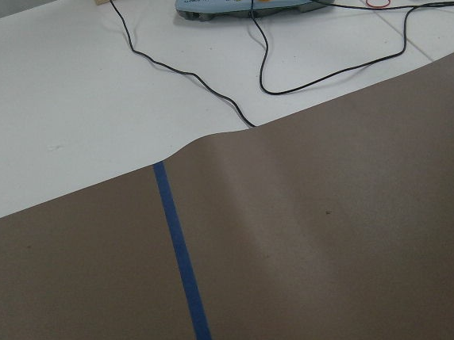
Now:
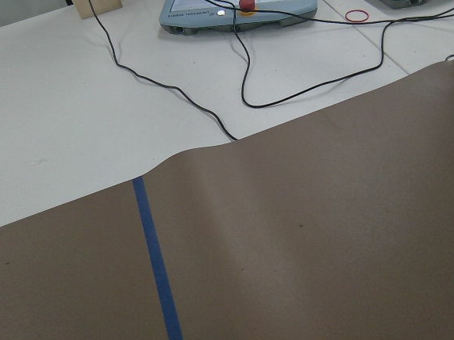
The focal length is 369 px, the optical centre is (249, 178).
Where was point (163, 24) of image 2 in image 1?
[179, 9]
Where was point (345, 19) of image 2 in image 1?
[366, 4]
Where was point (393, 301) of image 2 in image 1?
[425, 291]
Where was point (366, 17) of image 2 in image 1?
[387, 2]
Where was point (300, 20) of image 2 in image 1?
[319, 5]
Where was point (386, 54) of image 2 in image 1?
[408, 40]
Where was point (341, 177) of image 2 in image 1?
[368, 163]
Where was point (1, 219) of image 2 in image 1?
[19, 204]
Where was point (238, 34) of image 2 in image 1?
[256, 20]
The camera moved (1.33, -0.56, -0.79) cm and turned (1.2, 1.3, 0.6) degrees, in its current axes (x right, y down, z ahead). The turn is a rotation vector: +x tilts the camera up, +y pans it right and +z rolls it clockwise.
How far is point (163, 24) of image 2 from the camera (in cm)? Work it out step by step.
Match in image 1: (179, 9)
Lens distortion: small
Without the rotation = (179, 9) rotated by (-1.2, -1.3, -0.6) degrees = (169, 18)
Shift in x = 169 - 163 = 6 px, too small to triangulate
Depth by eye ≈ 69.5 cm
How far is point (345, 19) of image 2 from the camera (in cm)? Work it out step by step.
Match in image 1: (366, 4)
Lens distortion: small
Without the rotation = (366, 4) rotated by (-1.2, -1.3, -0.6) degrees = (354, 13)
Shift in x = 354 - 345 = 9 px, too small to triangulate
Depth by eye ≈ 67.5 cm
